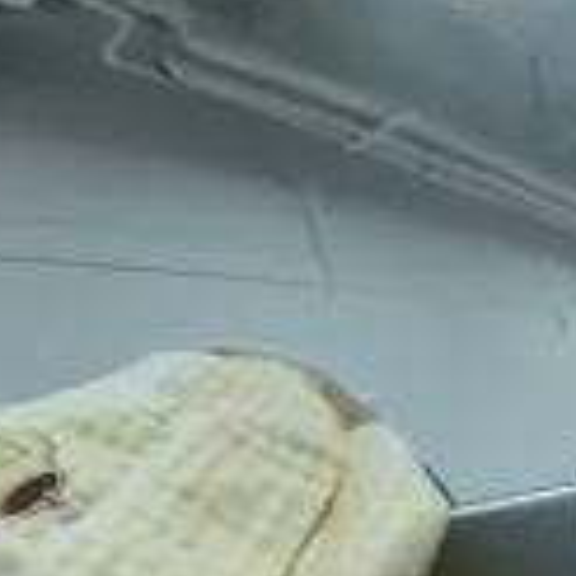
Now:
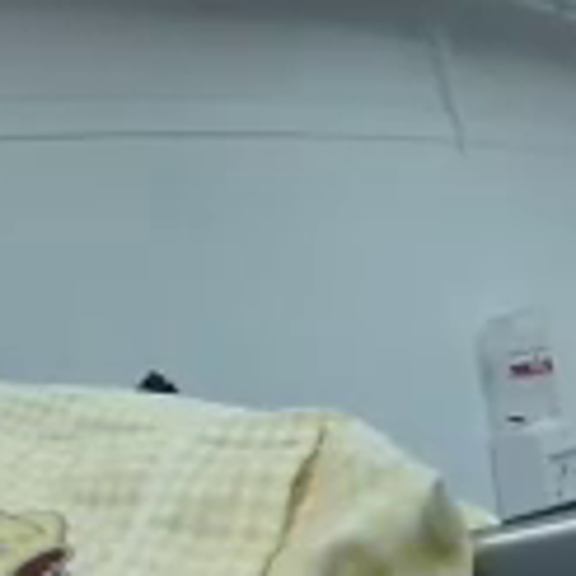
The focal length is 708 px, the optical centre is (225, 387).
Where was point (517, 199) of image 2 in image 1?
[382, 341]
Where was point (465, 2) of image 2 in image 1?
[334, 157]
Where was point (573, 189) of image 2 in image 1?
[430, 333]
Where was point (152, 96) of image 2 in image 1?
[45, 222]
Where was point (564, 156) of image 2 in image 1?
[421, 303]
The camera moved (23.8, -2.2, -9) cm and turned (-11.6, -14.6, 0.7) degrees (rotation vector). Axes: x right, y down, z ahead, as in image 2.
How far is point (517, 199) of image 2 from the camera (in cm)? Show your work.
Same point in image 1: (382, 341)
Lens distortion: too large to triangulate
Estimated depth ≈ 312.8 cm
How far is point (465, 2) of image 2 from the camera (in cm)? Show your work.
Same point in image 1: (334, 157)
Lens distortion: too large to triangulate
Estimated depth ≈ 319.3 cm
